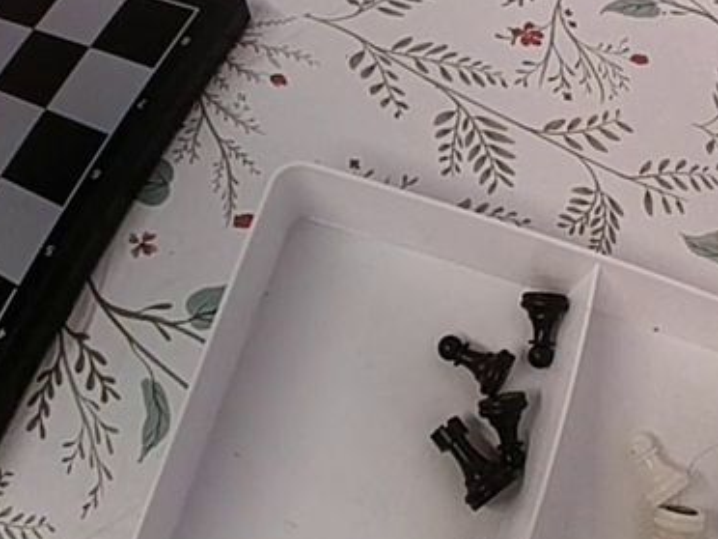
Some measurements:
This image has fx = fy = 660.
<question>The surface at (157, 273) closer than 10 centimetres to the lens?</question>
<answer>No</answer>
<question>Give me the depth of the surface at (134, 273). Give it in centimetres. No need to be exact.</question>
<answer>It's about 22 centimetres away.</answer>
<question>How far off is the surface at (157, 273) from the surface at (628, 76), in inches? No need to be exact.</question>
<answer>Somewhere around 8 inches.</answer>
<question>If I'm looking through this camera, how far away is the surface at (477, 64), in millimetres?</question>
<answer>About 254 millimetres from the camera.</answer>
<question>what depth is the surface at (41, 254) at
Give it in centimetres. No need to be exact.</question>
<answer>Around 21 centimetres.</answer>
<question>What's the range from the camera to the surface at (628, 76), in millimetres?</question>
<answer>Estimated at 256 millimetres.</answer>
